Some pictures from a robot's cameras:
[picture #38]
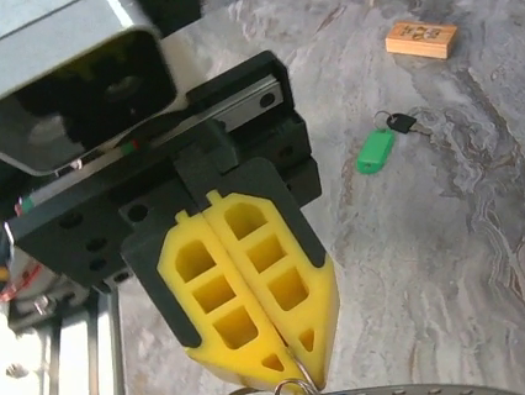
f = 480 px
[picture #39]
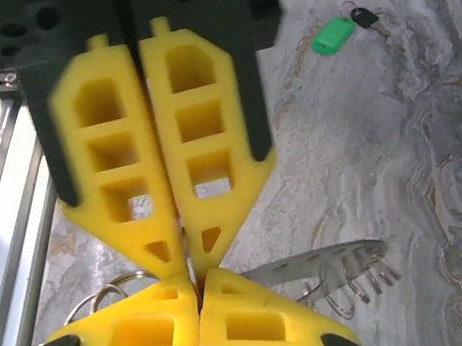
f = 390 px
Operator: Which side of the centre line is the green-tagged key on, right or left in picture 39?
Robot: right
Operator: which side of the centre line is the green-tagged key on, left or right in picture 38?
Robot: right
